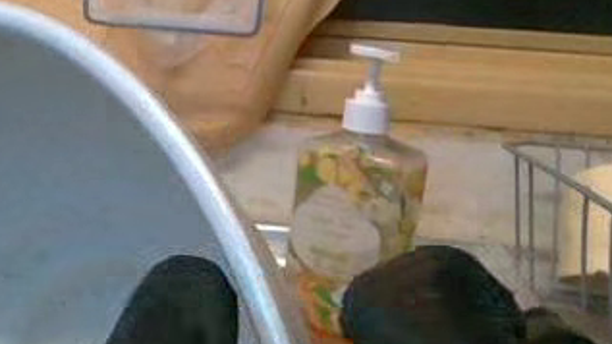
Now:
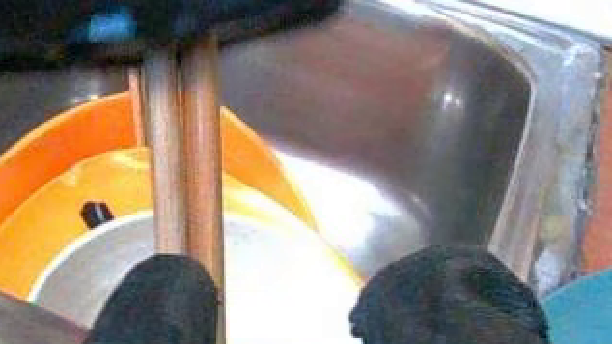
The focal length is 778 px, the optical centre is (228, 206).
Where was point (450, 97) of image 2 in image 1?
out of view
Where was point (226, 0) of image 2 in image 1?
moved
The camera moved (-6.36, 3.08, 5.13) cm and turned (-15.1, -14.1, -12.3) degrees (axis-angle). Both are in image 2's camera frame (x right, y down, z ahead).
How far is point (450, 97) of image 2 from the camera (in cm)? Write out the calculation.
In image 1: out of view, so can't triangulate
Depth by eye ≈ 49.7 cm
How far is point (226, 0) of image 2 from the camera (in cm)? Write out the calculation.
In image 1: it moved, so can't triangulate
Depth by eye ≈ 12.9 cm
